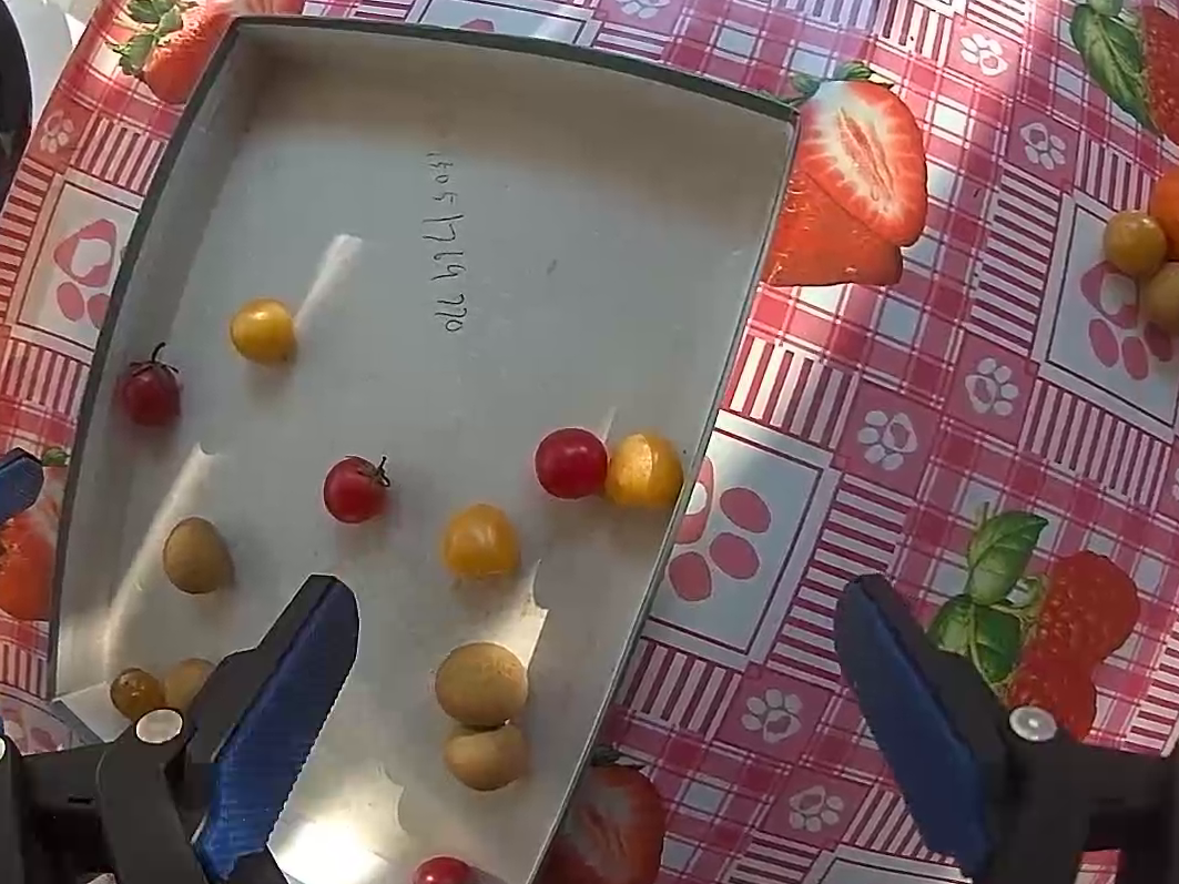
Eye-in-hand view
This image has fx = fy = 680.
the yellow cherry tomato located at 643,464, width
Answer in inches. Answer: 0.8 in.
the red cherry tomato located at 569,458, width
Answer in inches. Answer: 0.8 in.
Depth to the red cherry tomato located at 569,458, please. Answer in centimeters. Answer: 19.3 cm.
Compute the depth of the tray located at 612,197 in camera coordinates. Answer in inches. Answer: 8.3 in.
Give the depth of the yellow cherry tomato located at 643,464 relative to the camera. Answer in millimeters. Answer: 186 mm.
